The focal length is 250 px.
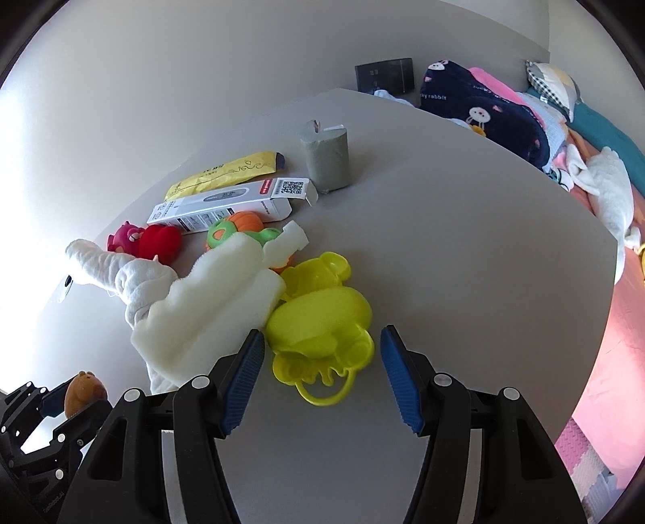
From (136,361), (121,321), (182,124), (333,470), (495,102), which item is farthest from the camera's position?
(495,102)

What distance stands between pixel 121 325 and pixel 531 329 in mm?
320

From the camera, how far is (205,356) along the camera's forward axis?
104 mm

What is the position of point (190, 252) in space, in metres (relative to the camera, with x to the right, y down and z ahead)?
(-0.115, -0.017, 0.195)

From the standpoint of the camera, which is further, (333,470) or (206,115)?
(206,115)

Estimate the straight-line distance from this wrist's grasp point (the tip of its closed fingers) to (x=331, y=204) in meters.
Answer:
0.109

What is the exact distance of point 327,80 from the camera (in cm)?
34.3

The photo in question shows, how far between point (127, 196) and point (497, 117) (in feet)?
2.064

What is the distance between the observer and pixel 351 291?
11.7 centimetres

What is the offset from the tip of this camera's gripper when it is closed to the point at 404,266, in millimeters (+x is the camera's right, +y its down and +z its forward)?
(51, -39, 22)

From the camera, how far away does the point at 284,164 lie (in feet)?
0.759

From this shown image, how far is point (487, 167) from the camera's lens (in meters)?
0.189

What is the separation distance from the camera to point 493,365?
0.353ft

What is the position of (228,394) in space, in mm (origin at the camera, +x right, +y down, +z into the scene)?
(-31, 41, 71)

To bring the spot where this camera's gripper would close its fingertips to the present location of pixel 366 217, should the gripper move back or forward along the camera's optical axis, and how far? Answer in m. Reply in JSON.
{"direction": "forward", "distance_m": 0.049}

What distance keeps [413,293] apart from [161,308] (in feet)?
0.455

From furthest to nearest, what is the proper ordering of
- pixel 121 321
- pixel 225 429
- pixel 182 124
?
1. pixel 182 124
2. pixel 121 321
3. pixel 225 429

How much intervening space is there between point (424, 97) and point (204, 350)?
1.886ft

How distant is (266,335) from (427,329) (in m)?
0.088

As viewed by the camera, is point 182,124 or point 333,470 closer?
point 333,470

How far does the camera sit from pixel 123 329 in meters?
0.165

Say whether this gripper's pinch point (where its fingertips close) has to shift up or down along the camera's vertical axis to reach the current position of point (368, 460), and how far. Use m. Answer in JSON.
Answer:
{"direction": "down", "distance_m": 0.059}

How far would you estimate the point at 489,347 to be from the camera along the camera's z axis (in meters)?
0.114

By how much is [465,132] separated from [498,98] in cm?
25.8

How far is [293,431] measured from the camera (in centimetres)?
11.1

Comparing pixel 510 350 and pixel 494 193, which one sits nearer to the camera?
pixel 510 350

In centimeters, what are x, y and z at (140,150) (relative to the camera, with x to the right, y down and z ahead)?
(-25.6, -17.1, 24.8)
